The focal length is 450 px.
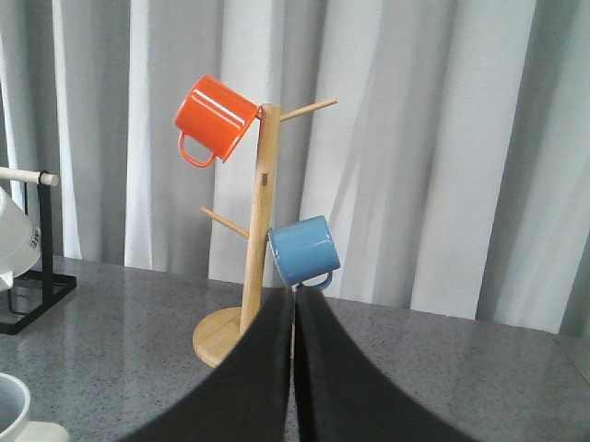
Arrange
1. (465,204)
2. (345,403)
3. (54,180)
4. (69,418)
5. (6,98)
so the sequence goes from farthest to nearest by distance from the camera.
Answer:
(6,98)
(465,204)
(54,180)
(69,418)
(345,403)

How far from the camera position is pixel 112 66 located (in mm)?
680

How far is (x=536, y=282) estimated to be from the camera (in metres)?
0.64

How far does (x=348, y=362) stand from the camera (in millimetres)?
79

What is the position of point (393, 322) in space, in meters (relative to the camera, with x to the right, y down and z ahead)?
(0.134, 0.157, 0.640)

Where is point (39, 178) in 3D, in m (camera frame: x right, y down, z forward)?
(-0.309, -0.040, 0.542)

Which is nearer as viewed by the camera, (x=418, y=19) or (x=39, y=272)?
(x=418, y=19)

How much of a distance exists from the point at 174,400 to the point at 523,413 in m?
0.37

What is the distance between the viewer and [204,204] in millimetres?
724

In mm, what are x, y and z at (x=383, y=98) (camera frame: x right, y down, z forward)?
(112, -151, 601)

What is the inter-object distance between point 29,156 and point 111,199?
137mm

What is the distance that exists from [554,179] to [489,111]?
128mm

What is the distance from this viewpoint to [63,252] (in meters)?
0.74

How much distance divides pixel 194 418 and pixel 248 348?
0.02 meters

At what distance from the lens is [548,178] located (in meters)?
0.60

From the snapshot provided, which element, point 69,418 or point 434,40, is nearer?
point 69,418

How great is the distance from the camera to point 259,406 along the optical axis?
64mm

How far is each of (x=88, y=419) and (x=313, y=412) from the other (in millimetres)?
437

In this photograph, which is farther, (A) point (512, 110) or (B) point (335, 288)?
(B) point (335, 288)

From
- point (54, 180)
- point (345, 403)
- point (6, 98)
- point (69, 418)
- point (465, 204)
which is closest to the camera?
point (345, 403)

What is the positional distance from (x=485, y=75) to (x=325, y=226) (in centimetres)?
27.9

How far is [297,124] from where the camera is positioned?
0.66 meters

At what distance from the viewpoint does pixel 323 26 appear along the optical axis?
618 mm
